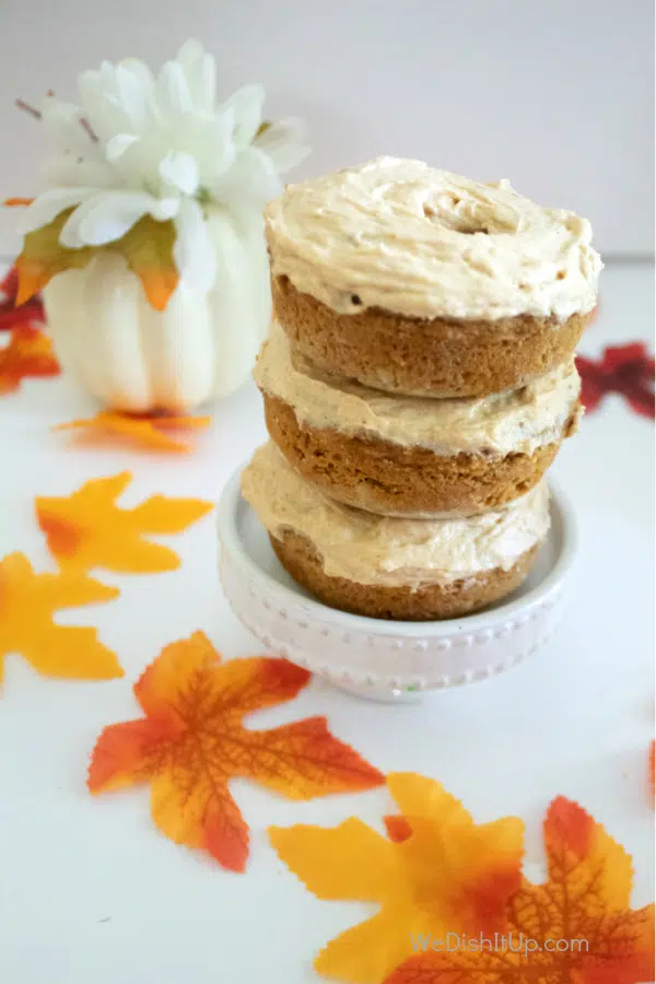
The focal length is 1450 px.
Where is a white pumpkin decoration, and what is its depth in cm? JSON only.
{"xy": [176, 215], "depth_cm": 48.5}
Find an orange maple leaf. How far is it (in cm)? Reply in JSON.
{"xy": [220, 746], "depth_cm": 38.1}
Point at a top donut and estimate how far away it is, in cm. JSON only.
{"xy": [430, 279], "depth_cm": 32.6}
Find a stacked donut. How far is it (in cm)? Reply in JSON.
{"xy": [416, 384], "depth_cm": 33.7}
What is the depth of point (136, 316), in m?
0.503
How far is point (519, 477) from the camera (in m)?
0.358
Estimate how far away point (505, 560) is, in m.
0.365
